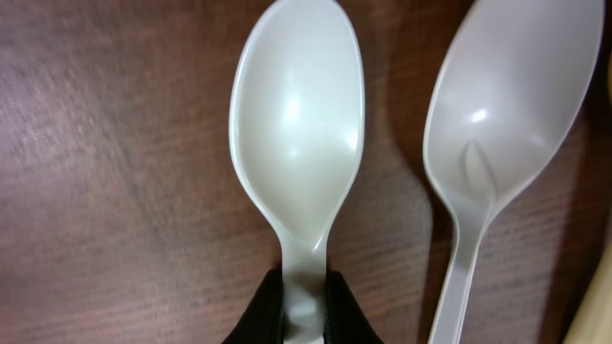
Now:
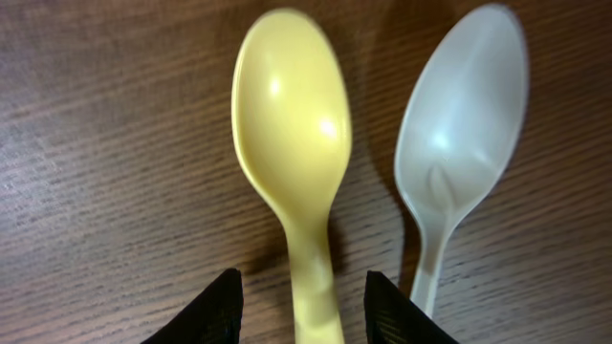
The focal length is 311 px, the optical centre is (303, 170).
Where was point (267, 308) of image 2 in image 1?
[550, 248]
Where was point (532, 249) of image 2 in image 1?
out of view
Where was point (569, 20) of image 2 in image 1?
out of view
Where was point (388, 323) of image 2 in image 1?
on the gripper
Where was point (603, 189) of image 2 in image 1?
out of view
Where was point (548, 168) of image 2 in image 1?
out of view
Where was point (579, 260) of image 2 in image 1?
out of view
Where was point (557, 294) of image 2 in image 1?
out of view
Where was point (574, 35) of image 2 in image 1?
out of view
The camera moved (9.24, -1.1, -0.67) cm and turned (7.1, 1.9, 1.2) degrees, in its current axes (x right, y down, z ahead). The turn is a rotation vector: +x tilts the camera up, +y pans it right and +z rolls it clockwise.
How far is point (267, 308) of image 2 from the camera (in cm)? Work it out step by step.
In image 1: (550, 248)
Lens distortion: small
Corrected for the turn = (550, 248) rotated by (-7.1, -1.9, -1.2) degrees = (545, 283)
Disparity in x = 545 - 267 = 278 px
Pixels from centre = 545 - 303 = 242 px
Depth = (focal length × move right - pixels from centre × move ahead) / disparity = (311 × 9.24 - 242 × (-0.67)) / 278 = (2873.64 - (-162.14)) / 278 = 3035.78 / 278 = 10.9 cm
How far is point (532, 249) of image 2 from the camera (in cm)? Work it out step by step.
In image 1: out of view, so can't triangulate
Estimated depth ≈ 11.6 cm
